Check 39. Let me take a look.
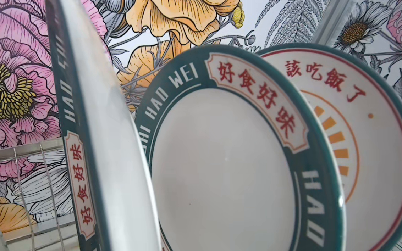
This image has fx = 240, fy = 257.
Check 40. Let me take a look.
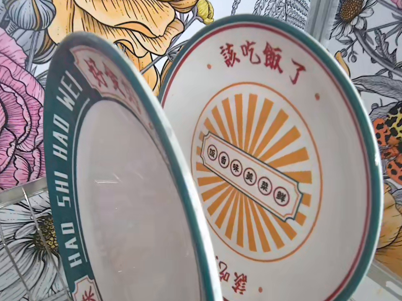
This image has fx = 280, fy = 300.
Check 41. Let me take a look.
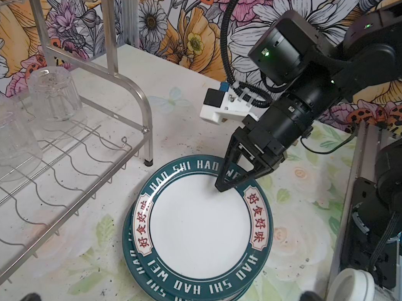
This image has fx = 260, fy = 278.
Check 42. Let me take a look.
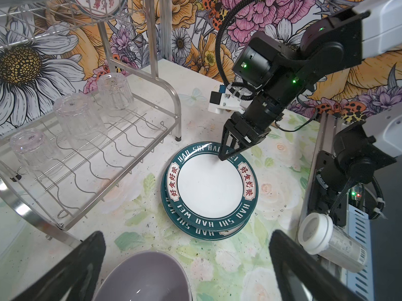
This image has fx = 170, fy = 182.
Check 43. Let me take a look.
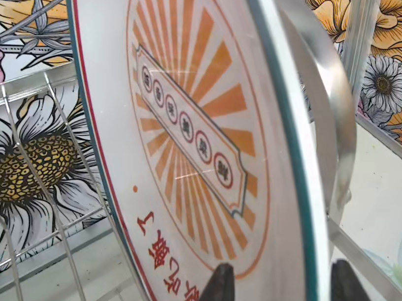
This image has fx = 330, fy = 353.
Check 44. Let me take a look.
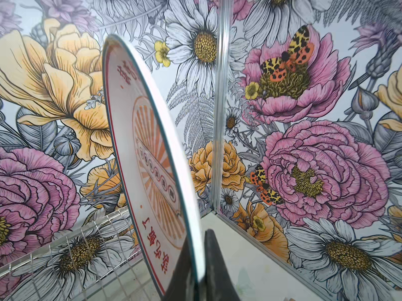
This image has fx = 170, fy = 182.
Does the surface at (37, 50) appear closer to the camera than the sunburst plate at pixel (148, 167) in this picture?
no
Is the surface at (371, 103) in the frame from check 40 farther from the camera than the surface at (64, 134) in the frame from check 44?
yes
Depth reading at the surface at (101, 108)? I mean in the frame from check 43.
22.0 centimetres
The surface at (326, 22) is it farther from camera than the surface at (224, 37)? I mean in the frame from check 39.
yes
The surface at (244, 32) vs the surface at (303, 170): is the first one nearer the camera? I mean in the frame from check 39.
no
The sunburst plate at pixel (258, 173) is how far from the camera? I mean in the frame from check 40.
20.2 centimetres
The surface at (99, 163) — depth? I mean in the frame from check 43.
23.5 centimetres
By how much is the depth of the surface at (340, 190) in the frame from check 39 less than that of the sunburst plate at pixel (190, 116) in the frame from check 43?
2.1 centimetres
